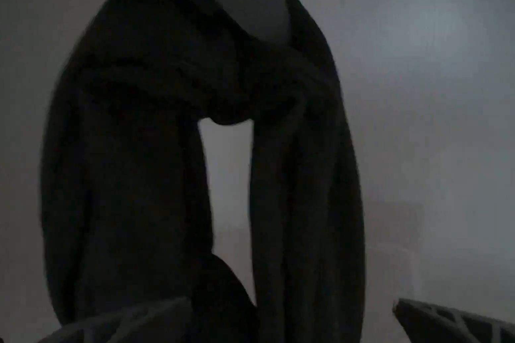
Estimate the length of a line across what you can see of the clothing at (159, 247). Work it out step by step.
True size ≈ 14.1 cm
Edges: (45, 258), (363, 229)
Size in pixels = √((363 − 45)² + (258 − 229)²) = 319 px
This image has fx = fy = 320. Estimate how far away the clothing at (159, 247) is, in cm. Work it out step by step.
Depth = focal length × true size / size in pixels = 320 × 14.1 / 319 = 14.1 cm
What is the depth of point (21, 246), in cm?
53.5
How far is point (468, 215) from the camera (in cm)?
53.7
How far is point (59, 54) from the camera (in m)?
0.504
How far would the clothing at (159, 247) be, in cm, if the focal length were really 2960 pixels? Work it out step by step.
Depth = focal length × true size / size in pixels = 2960 × 14.1 / 319 = 130.8 cm
